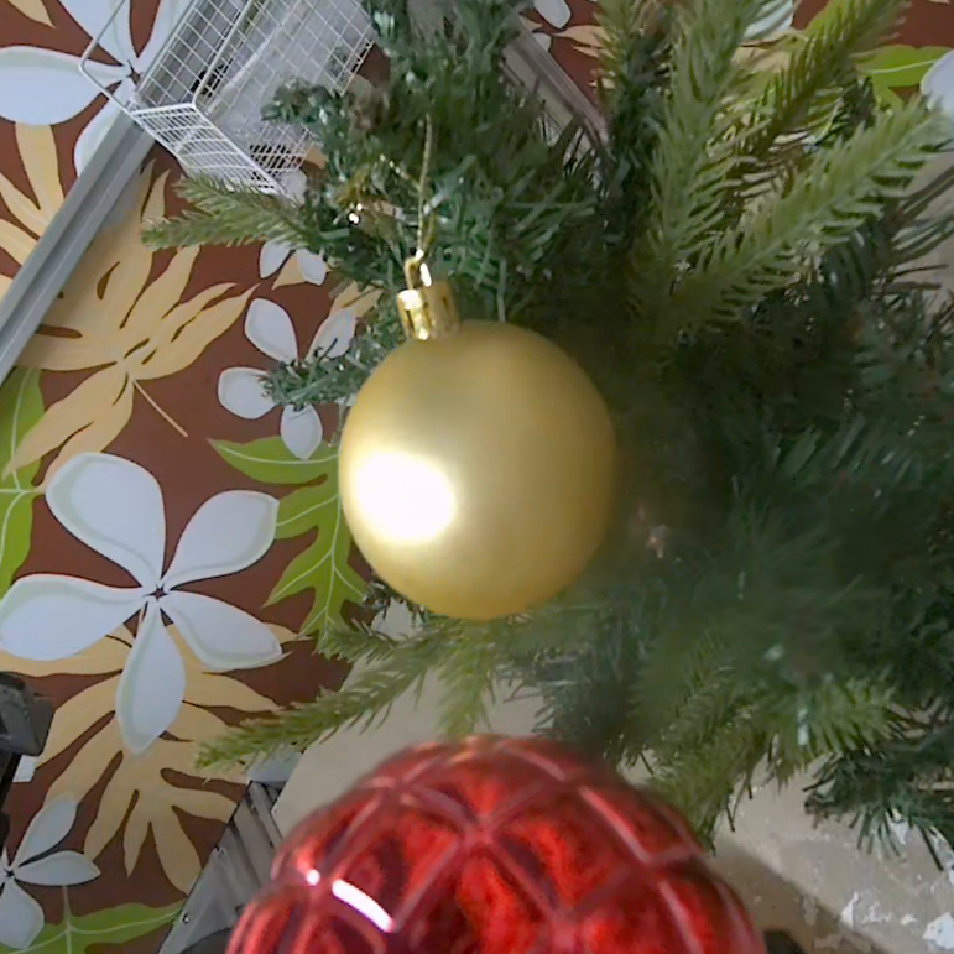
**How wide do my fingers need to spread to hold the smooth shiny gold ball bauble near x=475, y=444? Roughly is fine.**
2 inches

